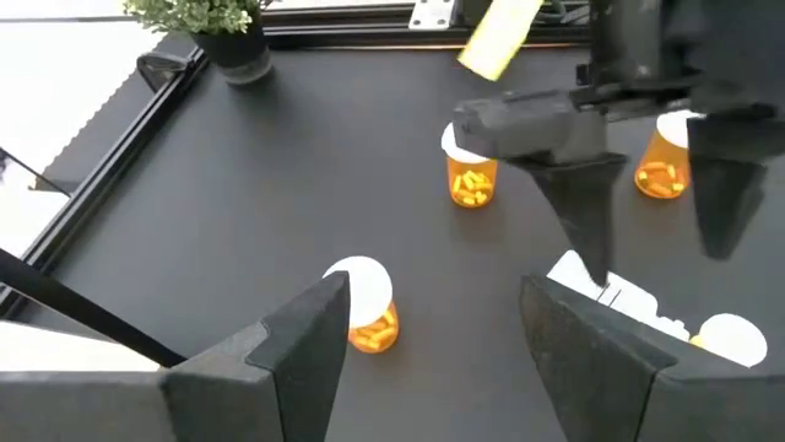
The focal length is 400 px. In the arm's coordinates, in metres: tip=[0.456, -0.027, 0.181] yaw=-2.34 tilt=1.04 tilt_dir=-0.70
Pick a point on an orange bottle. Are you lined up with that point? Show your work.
Orange bottle: at (366, 311)
Where the gripper would land if lowered straight down: (443, 436)
Gap right in the image ≈ -0.041 m
Gap up in the image ≈ 0.055 m
Image right, in the arm's axes = (cos(yaw), sin(yaw)) = (cos(-2.34), sin(-2.34)) = (-0.696, -0.718)
Image up, in the arm's axes = (-sin(yaw), cos(yaw)) = (0.718, -0.696)
Move = gap right × image right + gap up × image up = -0.041 × (-0.696, -0.718) + 0.055 × (0.718, -0.696) = (0.068, -0.009) m
Target = tip + move = (0.456, -0.027) + (0.068, -0.009) = (0.524, -0.036) m
Distance to move = √(0.068² + (-0.009)²) = 0.069 m
Lined up (within 0.02 m)? 0.069 ≥ 0.02, so no
